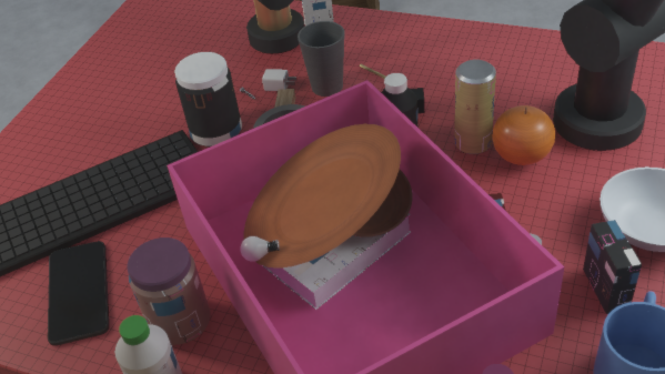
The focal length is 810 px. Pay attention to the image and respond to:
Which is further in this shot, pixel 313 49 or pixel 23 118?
pixel 23 118

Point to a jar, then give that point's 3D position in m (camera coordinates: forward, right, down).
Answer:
(208, 98), at (1.168, -0.180, -0.128)

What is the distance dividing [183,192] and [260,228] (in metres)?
0.107

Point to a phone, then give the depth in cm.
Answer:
(78, 293), 104.3 cm

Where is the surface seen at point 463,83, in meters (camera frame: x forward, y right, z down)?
(1.089, 0.174, -0.137)

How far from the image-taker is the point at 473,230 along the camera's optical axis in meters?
1.010

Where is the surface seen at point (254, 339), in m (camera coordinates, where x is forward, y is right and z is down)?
(0.969, -0.093, 0.182)

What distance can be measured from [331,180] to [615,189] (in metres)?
0.369

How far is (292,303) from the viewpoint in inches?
39.66

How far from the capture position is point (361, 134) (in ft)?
3.419

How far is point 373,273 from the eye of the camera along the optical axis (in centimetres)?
103.0

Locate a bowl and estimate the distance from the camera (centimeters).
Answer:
(658, 209), 106.3 centimeters

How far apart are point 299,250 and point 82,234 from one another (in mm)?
346

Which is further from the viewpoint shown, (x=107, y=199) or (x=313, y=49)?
(x=313, y=49)

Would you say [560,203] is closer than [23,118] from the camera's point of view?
Yes

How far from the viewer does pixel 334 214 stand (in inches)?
38.21

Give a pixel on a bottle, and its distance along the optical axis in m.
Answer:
[149, 364], 0.862 m

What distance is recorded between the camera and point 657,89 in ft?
4.064

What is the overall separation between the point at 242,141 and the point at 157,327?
0.953ft

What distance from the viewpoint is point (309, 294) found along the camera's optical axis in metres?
0.992

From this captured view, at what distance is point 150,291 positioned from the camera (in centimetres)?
90.8
